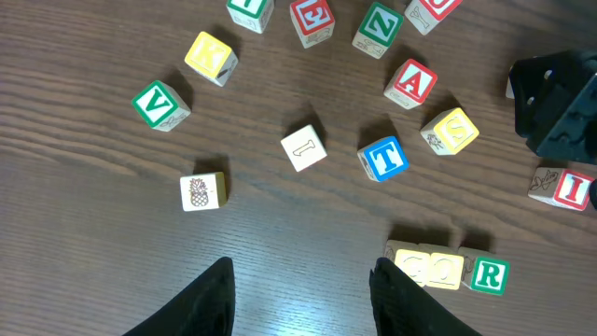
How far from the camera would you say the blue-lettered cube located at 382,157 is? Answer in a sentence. The z-distance from the camera to the blue-lettered cube located at 382,157 is 25.6 centimeters.
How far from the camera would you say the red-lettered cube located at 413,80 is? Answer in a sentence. The z-distance from the camera to the red-lettered cube located at 413,80 is 25.5 centimeters.
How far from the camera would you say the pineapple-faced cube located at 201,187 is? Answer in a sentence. The z-distance from the camera to the pineapple-faced cube located at 201,187 is 25.5 centimeters.
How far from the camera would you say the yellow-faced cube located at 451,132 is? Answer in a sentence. The z-distance from the camera to the yellow-faced cube located at 451,132 is 25.6 centimeters.
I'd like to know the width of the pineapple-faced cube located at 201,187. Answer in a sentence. The breadth of the pineapple-faced cube located at 201,187 is about 3.6 centimeters.
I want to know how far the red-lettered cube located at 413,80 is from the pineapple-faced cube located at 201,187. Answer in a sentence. In the real scene, the red-lettered cube located at 413,80 and the pineapple-faced cube located at 201,187 are separated by 20.0 centimeters, point to point.
